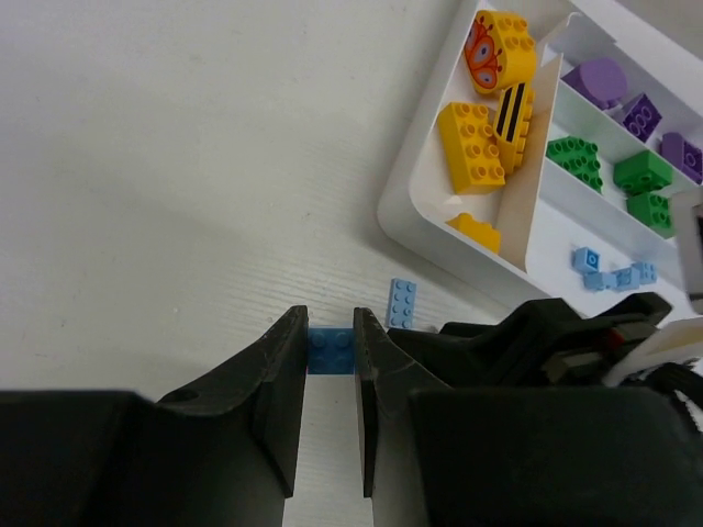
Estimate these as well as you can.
Suppose a sheet of paper hides the photo's right half. Would most of the yellow bricks be hidden?
Answer:
yes
Drag the yellow bricks horizontally toward the nearest side edge of the frame. Which of its sides is at the back, right or left?
Answer:
left
Taking the top-left corner as the origin, which would have the minimum y pixel coordinate, the blue brick @ (330, 349) or the yellow bricks?
Answer:
the yellow bricks
